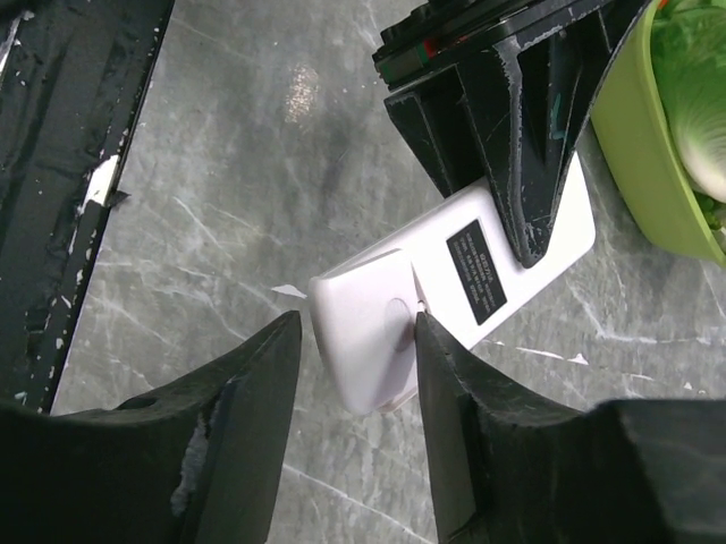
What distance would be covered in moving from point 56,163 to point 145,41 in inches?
3.49

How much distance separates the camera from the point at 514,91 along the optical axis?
0.442 feet

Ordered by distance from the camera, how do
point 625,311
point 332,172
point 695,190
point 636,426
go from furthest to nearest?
point 625,311 > point 695,190 > point 332,172 > point 636,426

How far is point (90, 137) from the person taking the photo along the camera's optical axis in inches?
9.82

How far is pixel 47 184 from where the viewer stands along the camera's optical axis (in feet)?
0.789

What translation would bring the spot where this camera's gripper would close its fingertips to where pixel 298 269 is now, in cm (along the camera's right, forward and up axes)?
(-4.4, 15.7, 1.9)

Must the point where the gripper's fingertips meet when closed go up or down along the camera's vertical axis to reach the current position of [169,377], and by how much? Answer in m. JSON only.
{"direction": "down", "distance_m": 0.048}

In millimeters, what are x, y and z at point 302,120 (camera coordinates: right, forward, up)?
(-47, 305, 102)

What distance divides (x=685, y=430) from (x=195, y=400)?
0.072m

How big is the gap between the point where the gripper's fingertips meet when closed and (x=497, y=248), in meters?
0.062

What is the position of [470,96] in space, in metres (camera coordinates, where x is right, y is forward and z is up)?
(0.033, 0.147, 0.057)

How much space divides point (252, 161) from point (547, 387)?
0.327 metres

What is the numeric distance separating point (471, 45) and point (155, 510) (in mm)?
140

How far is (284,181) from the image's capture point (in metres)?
0.301

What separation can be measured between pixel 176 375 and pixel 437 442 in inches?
8.81

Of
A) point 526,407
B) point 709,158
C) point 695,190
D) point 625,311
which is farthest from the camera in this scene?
point 625,311

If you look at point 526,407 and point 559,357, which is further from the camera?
point 559,357

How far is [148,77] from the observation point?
263 millimetres

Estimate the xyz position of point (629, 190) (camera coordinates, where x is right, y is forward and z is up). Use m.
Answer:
(0.251, 0.431, 0.077)

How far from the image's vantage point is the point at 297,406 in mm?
308

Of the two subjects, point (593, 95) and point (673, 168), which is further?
point (673, 168)

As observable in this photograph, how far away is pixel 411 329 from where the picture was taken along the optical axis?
0.151 metres

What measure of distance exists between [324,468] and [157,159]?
0.235 meters

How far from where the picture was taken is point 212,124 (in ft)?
0.918

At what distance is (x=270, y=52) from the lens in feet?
0.967

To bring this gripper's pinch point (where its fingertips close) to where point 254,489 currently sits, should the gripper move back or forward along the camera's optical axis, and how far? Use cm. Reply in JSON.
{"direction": "back", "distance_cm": 5.6}

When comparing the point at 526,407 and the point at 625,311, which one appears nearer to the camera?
the point at 526,407
